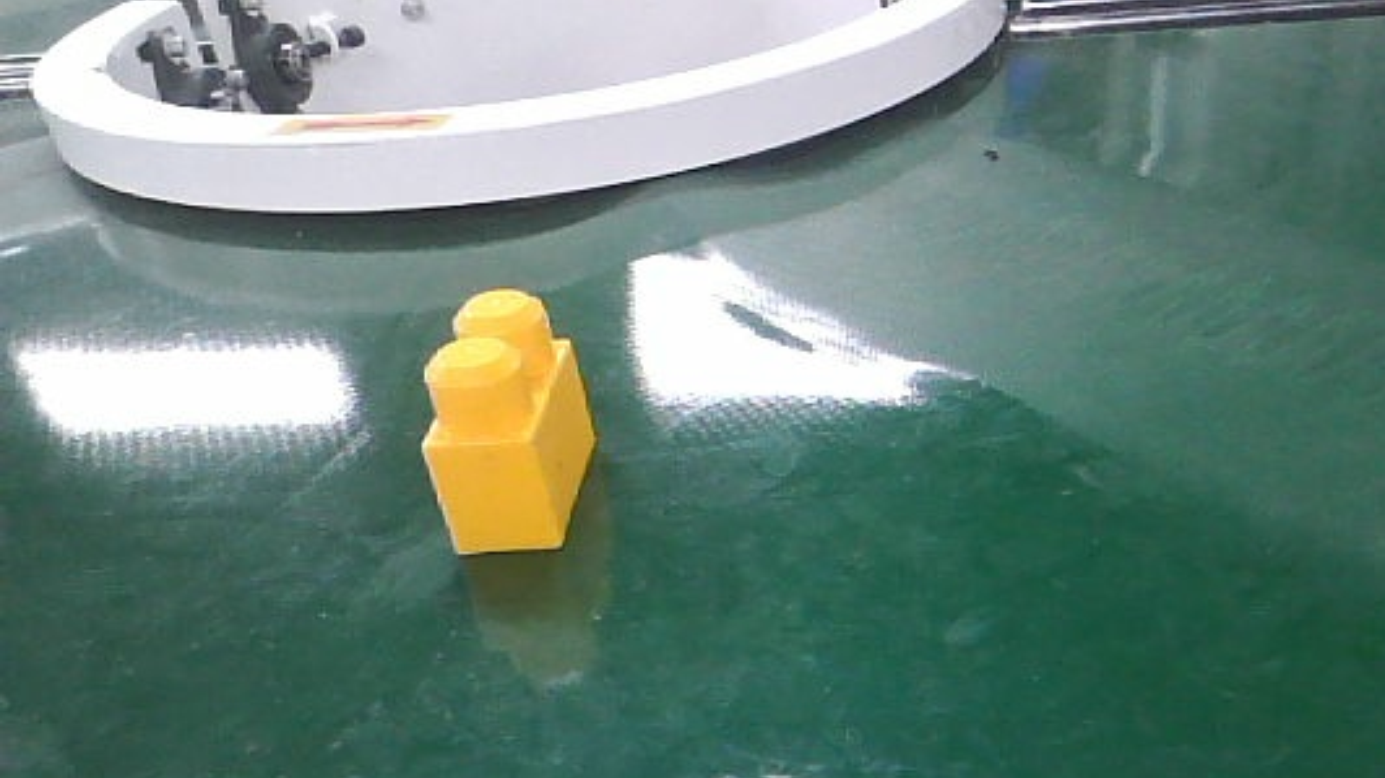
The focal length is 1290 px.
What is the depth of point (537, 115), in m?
0.57
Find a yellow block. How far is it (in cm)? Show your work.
Location: (511, 435)
Opposite edges: (498, 289), (516, 549)
Size in the image = √((516 − 498)² + (549 − 289)²) = 261 px
True size ≈ 7.5 cm
Depth = focal length × true size ÷ size in the image = 1290 × 7.5 ÷ 261 = 37.1 cm
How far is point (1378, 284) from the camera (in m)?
0.45
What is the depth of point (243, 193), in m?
0.58
